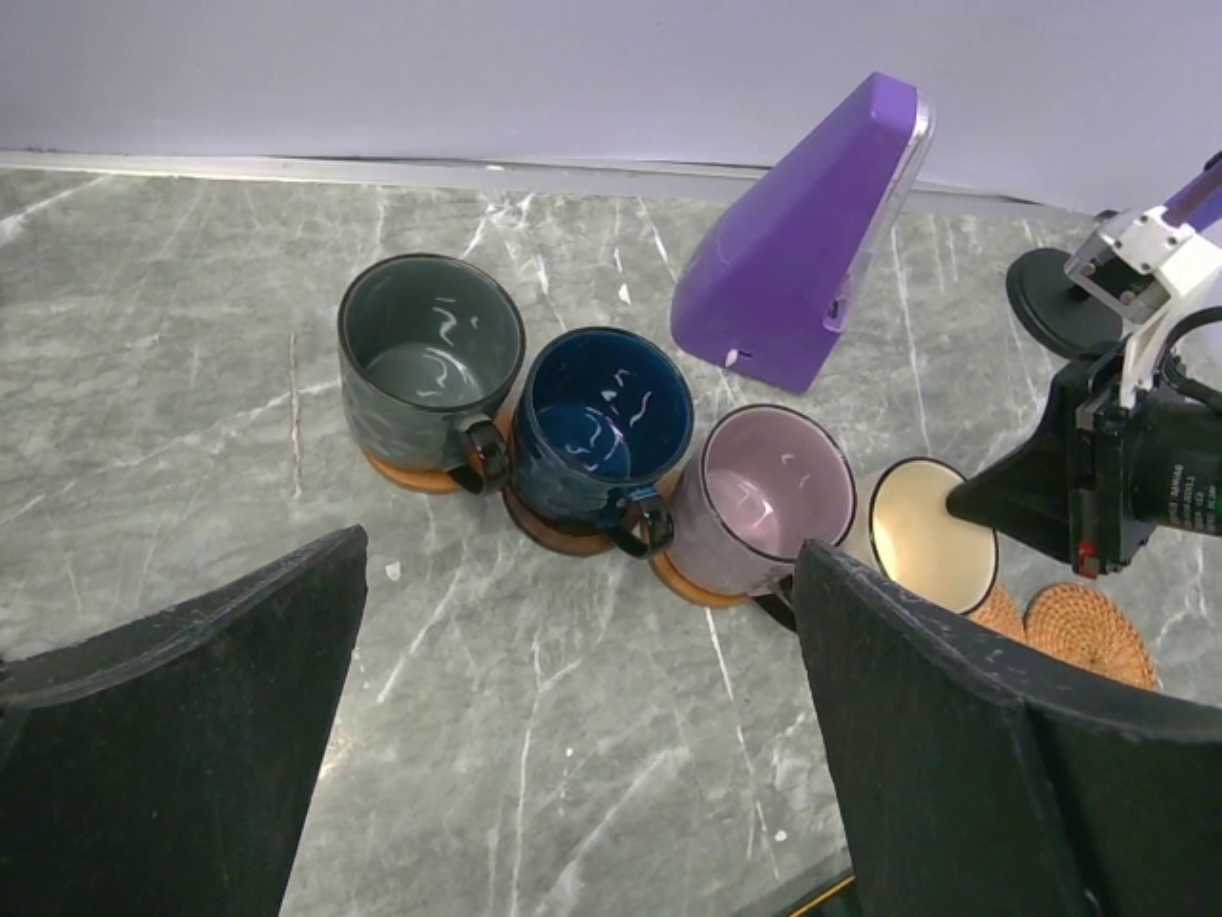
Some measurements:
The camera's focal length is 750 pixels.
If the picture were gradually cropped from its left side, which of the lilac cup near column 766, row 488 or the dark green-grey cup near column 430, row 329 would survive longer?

the lilac cup

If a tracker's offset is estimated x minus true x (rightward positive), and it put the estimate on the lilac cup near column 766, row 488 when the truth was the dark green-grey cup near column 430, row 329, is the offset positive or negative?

positive

